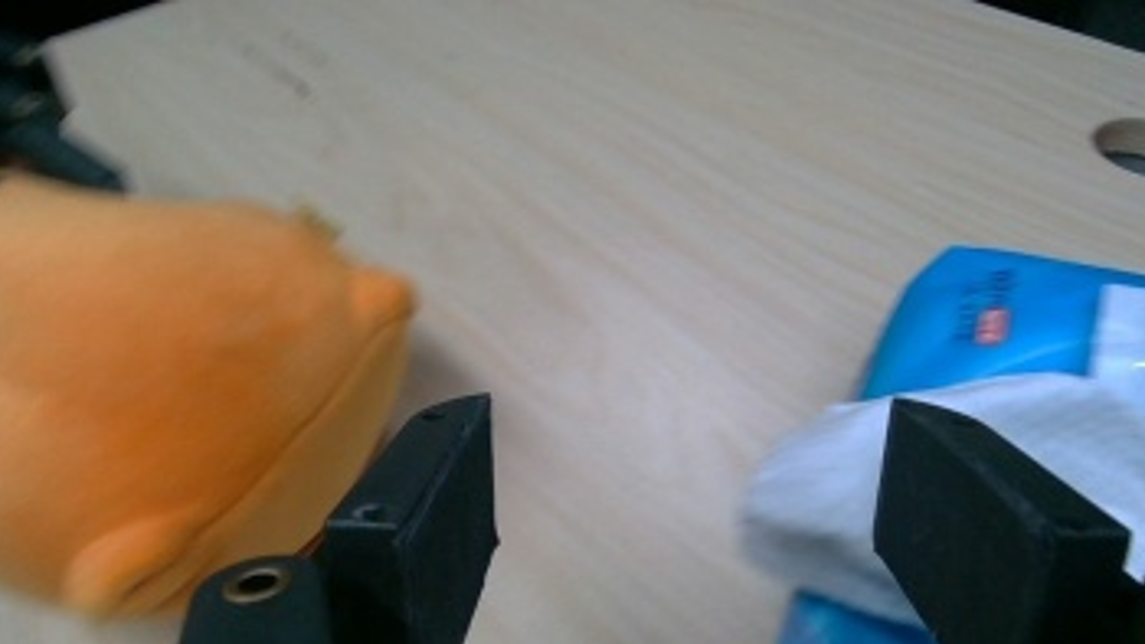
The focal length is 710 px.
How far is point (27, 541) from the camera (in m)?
0.144
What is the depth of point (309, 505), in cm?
18.3
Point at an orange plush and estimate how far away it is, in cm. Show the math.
Pixel: (168, 344)
Edge pixels: (119, 613), (174, 204)
Span in the image = √((174 - 119)² + (613 - 204)²) = 413 px
Physical span ≈ 9.2 cm
Distance = focal length · physical span / span in the image = 710 · 9.2 / 413 = 15.8 cm
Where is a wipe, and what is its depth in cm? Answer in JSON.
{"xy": [1055, 413], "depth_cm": 11.1}
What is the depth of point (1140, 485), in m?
0.109
